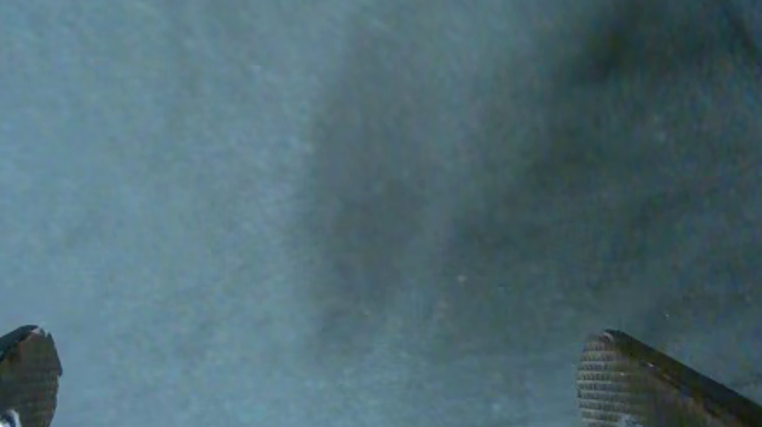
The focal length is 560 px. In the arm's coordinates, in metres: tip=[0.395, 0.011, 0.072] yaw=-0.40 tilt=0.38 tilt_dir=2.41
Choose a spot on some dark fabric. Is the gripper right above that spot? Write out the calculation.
Dark fabric: pixel (324, 120)
Where the gripper would land: (414, 194)
Gap right in the picture ≈ -0.029 m
Gap up in the picture ≈ 0.019 m
Picture right, in the arm's axes = (cos(yaw), sin(yaw)) = (cos(-0.40), sin(-0.40)) = (0.921, -0.389)
Picture up, in the arm's axes = (-sin(yaw), cos(yaw)) = (0.389, 0.921)
Move = gap right × picture right + gap up × picture up = -0.029 × (0.921, -0.389) + 0.019 × (0.389, 0.921) = (-0.019, 0.029) m
Target = tip + move = (0.395, 0.011) + (-0.019, 0.029) = (0.376, 0.040) m
Length of the move = √((-0.019)² + 0.029²) = 0.035 m
Lined up (within 0.02 m)? 0.035 ≥ 0.02, so no
